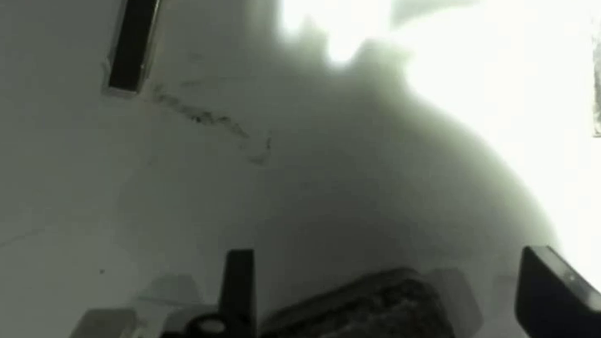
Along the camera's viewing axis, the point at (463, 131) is 19 cm out.
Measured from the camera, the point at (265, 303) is 18 cm away.
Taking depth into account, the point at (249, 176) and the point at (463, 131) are 7 cm apart.
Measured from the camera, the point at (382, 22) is 19 cm away.
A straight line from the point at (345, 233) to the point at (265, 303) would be 3 cm long.
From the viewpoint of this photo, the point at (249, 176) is 18 cm away.
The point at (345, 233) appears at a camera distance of 18 cm.
